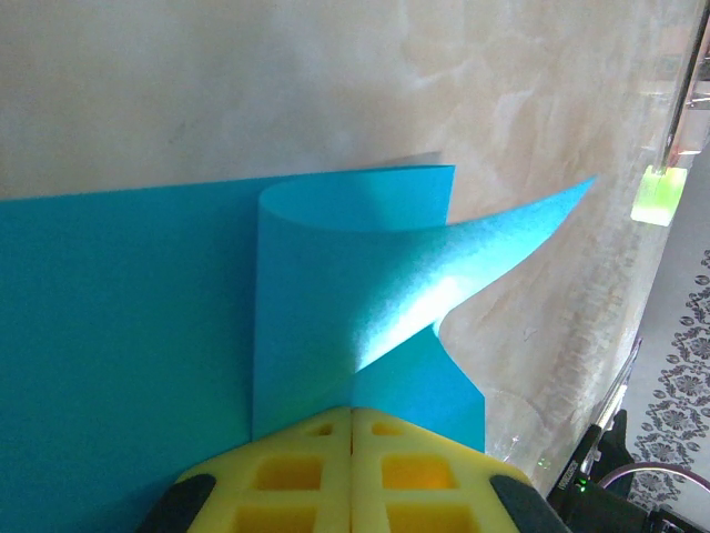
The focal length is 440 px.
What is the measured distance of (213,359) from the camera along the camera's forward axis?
6.4 cm

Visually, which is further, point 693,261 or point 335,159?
point 693,261

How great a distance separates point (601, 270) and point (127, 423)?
27.6 centimetres

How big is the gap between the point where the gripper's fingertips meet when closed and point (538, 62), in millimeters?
106

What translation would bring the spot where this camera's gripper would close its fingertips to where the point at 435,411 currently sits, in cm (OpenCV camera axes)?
(2.3, 0.4, 2.4)

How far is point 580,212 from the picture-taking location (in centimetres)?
19.0

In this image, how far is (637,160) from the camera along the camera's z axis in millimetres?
251

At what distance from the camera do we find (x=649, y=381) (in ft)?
2.037

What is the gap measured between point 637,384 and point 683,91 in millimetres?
487

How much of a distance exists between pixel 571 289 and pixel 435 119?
0.166 meters

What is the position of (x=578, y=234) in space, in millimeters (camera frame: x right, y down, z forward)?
(105, -16, 198)

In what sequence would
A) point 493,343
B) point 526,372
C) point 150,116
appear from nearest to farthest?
point 150,116
point 493,343
point 526,372

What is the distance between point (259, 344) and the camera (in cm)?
6.9

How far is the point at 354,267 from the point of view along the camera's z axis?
0.074m

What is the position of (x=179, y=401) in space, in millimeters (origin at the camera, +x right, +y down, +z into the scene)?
(-24, 19, 62)

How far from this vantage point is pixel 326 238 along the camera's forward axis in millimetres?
70

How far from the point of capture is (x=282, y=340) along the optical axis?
0.071m

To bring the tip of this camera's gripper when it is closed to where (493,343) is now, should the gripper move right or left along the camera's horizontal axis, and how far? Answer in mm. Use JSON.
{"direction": "right", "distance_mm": 50}

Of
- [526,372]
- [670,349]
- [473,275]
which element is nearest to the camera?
[473,275]

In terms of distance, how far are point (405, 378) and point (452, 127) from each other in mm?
57

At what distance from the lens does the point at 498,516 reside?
0.055 meters

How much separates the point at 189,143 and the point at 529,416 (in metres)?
0.234

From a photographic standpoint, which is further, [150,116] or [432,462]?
[432,462]

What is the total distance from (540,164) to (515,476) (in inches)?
4.14

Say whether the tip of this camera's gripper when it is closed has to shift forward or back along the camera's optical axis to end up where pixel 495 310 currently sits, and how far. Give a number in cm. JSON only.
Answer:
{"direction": "forward", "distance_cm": 5.2}

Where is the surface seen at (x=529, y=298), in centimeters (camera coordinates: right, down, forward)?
(7.1, 1.1, 17.0)

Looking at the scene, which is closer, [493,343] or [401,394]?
[401,394]
